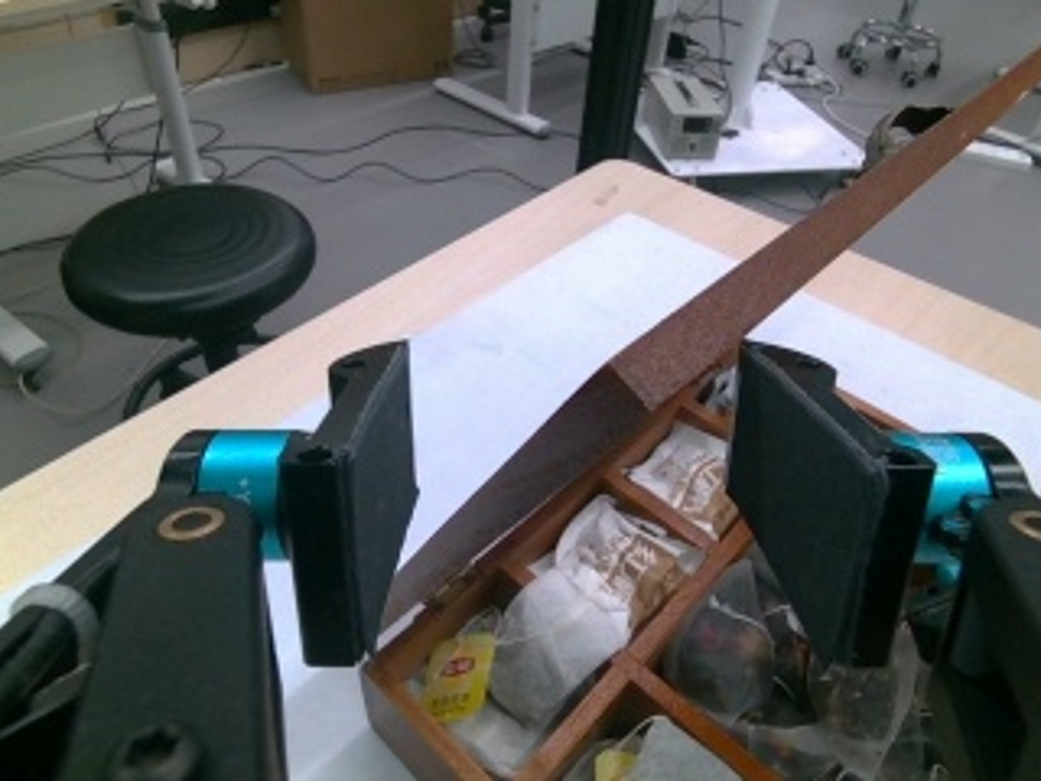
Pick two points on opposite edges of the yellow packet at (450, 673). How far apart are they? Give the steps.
True size: about 2.3 cm
Endpoints: (426, 669), (487, 681)
Size in pixels = sqrt((487 - 426)^2 + (681 - 669)^2) = 62 px
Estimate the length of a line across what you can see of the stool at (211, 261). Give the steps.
True size: about 28.5 cm
Endpoints: (102, 320), (300, 215)
Size in pixels = sqrt((300 - 102)^2 + (320 - 215)^2) = 224 px
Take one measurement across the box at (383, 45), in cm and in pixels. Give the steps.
True size: about 54.4 cm
Endpoints: (287, 45), (450, 45)
Size in pixels = 450 - 287 = 163 px
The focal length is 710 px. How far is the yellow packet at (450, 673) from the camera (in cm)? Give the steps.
Distance = focal length * true size / size in pixels = 710 * 2.3 / 62 = 26.3 cm
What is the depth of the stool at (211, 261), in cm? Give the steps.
Distance = focal length * true size / size in pixels = 710 * 28.5 / 224 = 90.3 cm
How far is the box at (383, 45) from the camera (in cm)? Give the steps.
Distance = focal length * true size / size in pixels = 710 * 54.4 / 163 = 237.0 cm
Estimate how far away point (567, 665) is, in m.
0.243
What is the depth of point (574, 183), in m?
0.644
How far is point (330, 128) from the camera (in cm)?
216.1
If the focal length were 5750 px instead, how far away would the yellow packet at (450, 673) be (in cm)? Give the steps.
Distance = focal length * true size / size in pixels = 5750 * 2.3 / 62 = 213.3 cm
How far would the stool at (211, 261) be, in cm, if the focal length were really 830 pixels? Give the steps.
Distance = focal length * true size / size in pixels = 830 * 28.5 / 224 = 105.6 cm
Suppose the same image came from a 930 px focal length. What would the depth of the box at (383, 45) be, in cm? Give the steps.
Distance = focal length * true size / size in pixels = 930 * 54.4 / 163 = 310.4 cm
